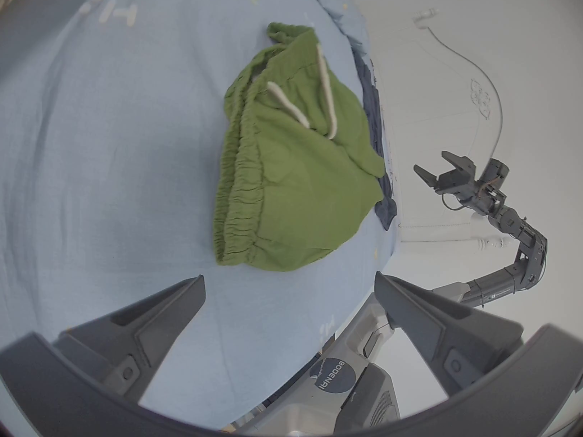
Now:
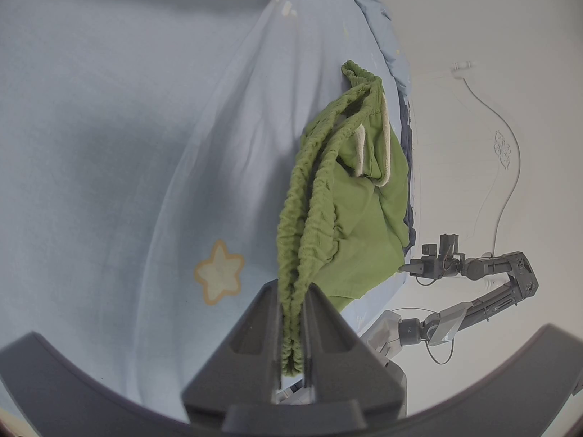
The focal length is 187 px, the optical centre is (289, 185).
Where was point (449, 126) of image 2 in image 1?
[418, 80]
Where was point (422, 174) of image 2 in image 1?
[396, 137]
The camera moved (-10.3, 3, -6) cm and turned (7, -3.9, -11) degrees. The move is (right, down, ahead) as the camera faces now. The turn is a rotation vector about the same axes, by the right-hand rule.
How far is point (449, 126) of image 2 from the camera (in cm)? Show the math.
In image 1: (418, 80)
Lens distortion: too large to triangulate
Depth ≈ 88.8 cm
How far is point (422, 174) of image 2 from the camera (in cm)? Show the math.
In image 1: (396, 137)
Lens distortion: too large to triangulate
Depth ≈ 93.6 cm
